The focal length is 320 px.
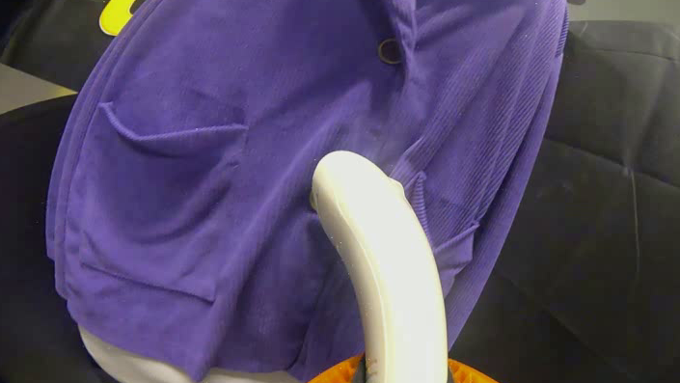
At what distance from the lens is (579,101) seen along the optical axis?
0.643 meters

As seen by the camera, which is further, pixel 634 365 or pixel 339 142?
pixel 634 365

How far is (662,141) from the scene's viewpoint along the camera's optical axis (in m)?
0.395

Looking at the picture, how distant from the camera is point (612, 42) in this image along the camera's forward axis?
0.572m

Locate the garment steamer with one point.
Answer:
(390, 297)

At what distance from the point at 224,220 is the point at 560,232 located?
2.222 feet

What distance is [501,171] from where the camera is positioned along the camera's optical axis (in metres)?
0.245

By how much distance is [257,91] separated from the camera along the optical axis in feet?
0.675

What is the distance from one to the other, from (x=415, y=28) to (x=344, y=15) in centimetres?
5.1

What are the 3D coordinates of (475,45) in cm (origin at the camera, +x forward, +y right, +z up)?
(21.5, 10.1, 14.0)

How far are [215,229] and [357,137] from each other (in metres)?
0.127

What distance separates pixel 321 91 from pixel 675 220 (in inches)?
25.47

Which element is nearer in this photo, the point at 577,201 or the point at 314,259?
the point at 314,259

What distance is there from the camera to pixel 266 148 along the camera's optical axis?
0.213 metres

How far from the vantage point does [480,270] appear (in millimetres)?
275

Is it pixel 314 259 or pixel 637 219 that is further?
pixel 637 219

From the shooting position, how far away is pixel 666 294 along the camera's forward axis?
0.980ft

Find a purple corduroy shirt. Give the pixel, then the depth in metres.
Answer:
(232,152), 0.212 metres

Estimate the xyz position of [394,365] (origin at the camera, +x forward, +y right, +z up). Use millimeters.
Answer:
(98, 17, -73)
